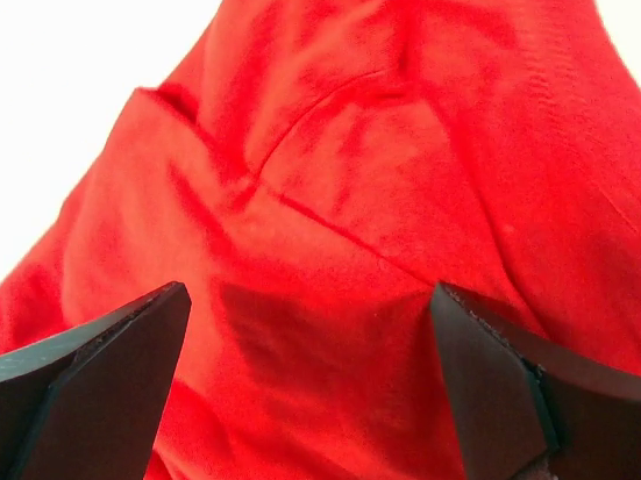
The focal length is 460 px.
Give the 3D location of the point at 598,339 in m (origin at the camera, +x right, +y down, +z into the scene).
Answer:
(0.080, 0.029, 0.129)

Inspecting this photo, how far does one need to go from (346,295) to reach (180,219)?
0.247 ft

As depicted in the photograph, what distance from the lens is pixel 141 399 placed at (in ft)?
0.37

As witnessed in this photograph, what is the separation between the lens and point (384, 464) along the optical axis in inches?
6.01

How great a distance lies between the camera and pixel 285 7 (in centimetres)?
16.4

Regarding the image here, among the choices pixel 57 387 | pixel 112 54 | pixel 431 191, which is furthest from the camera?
pixel 112 54

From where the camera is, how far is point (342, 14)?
157 mm

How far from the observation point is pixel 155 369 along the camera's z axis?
121 millimetres

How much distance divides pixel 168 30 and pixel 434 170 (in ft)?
0.41

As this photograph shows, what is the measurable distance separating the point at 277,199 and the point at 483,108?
77 millimetres

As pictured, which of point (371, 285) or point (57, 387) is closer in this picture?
point (57, 387)

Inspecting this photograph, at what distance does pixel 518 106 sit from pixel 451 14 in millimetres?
38

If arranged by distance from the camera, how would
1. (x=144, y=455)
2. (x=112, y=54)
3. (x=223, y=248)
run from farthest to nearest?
1. (x=112, y=54)
2. (x=223, y=248)
3. (x=144, y=455)

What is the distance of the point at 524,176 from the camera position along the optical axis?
0.14 meters

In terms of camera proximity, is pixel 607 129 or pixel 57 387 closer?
pixel 57 387

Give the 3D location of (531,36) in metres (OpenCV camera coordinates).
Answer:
(0.063, -0.061, 0.135)

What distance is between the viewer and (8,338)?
22.0 centimetres

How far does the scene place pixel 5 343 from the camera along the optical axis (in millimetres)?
220

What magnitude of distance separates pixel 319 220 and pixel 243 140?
0.05m

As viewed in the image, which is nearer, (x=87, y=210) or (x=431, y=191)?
(x=431, y=191)

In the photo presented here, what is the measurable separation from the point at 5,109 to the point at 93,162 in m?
0.07

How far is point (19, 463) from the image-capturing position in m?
0.07

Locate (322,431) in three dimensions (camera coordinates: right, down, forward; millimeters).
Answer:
(1, 69, 163)
